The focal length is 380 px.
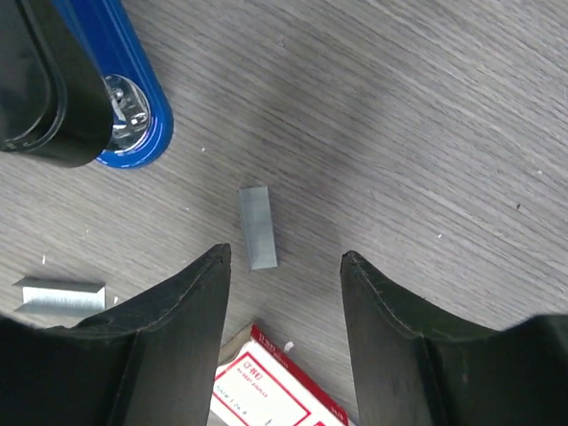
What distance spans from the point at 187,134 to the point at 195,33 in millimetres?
38

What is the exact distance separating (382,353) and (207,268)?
5.9 cm

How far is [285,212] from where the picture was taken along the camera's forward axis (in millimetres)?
158

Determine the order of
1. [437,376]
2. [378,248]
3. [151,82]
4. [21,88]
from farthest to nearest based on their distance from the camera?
[378,248] → [151,82] → [21,88] → [437,376]

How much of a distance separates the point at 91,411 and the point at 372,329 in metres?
0.061

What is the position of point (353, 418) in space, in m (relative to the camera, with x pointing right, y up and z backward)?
(0.034, -0.100, -0.181)

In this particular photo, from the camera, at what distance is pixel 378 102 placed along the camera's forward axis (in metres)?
0.148

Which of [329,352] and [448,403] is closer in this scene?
[448,403]

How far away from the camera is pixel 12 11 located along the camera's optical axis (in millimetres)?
83

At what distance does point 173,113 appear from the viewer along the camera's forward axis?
14.9 cm

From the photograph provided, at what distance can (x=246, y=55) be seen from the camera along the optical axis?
144mm

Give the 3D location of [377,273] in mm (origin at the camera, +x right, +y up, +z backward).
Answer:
(28, -18, -112)

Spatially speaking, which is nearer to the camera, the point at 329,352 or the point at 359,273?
the point at 359,273

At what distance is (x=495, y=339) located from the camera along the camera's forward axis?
0.041m

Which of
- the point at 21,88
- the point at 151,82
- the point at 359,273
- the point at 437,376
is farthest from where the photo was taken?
the point at 151,82

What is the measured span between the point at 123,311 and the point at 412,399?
6.2 cm

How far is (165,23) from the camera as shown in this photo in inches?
5.56

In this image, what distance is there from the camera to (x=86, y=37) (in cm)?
13.1

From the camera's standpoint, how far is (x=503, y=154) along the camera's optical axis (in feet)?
0.503

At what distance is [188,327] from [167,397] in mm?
17

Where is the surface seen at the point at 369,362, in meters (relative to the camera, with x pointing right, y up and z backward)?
(0.021, -0.037, -0.092)

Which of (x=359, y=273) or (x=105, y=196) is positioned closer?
(x=359, y=273)

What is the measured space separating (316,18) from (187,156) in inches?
2.88
